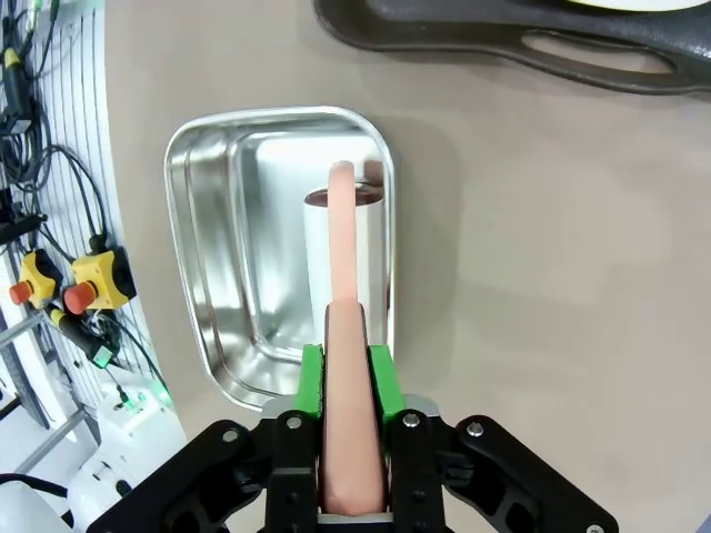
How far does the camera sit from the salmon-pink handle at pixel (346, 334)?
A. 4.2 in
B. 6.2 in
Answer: B
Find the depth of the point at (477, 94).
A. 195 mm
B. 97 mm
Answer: A
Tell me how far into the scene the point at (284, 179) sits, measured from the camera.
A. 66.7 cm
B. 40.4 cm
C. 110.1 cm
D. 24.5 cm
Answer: D
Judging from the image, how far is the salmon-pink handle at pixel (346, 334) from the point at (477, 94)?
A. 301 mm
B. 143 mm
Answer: B
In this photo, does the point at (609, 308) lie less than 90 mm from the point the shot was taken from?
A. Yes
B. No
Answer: B
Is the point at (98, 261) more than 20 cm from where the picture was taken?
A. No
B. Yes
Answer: B
